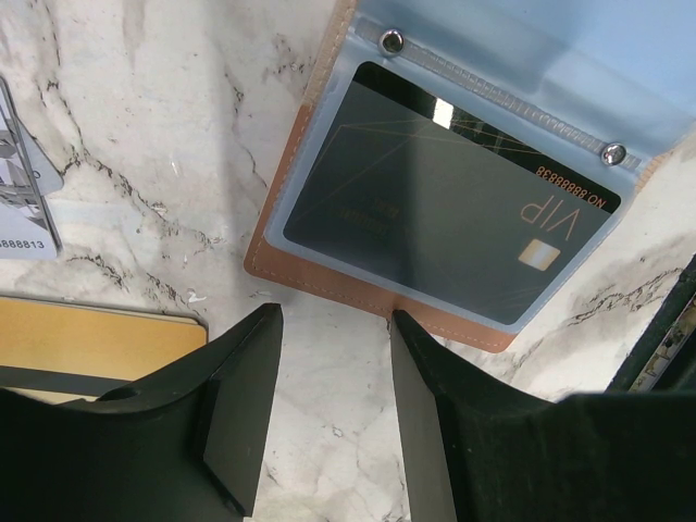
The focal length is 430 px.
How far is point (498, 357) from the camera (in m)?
0.174
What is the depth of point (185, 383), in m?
0.081
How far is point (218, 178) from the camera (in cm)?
12.9
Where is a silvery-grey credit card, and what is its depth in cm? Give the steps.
Location: (421, 196)
Edges: (410, 288), (494, 127)
Size in the image = sqrt((494 - 410)**2 + (288 - 127)**2) = 182 px
True size ~ 5.4 cm
Depth = focal length * true size / size in the image = 430 * 5.4 / 182 = 12.8 cm
